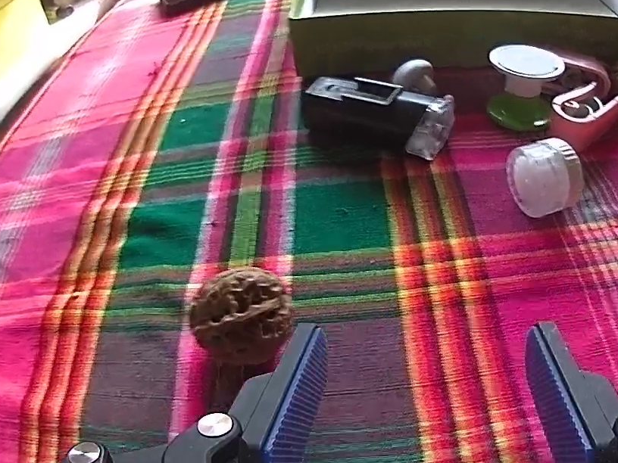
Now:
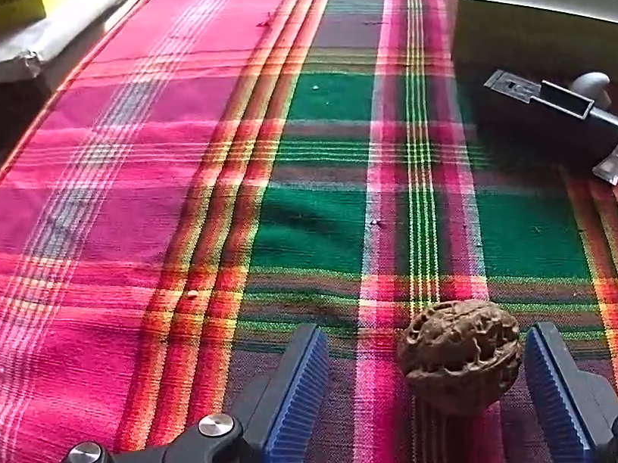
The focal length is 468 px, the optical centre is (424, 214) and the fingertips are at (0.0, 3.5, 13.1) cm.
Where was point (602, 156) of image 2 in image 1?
[408, 134]
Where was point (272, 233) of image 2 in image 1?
[134, 242]
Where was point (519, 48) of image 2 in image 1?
[373, 53]
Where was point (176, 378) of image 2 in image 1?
[63, 357]
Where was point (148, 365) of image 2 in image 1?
[45, 351]
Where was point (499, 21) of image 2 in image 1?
[347, 32]
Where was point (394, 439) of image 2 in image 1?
[202, 390]
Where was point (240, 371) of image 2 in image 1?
[103, 348]
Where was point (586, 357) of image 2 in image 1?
[376, 317]
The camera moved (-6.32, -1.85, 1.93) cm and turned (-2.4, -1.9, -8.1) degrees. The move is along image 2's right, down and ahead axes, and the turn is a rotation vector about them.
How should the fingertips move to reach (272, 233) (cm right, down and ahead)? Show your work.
Same point in image 1: (134, 242)
Lens distortion: too large to triangulate
Depth by eye ~ 15.1 cm
Right of the camera ~ -5.1 cm
Down from the camera ~ 0.6 cm
Offset = (right, down, depth) - fingertips = (-5.1, 0.6, 15.1) - (0.0, 3.5, 13.1) = (-5.1, -2.9, 2.0) cm
Is that point where the fingertips would close? no
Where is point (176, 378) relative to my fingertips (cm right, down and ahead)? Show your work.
Same point in image 1: (63, 357)
Lens distortion: too large to triangulate
Depth by eye ~ 11.4 cm
Right of the camera ~ -7.1 cm
Down from the camera ~ 4.7 cm
Offset = (right, down, depth) - fingertips = (-7.1, 4.7, 11.4) - (0.0, 3.5, 13.1) = (-7.1, 1.2, -1.7) cm
Is that point where the fingertips would close? no
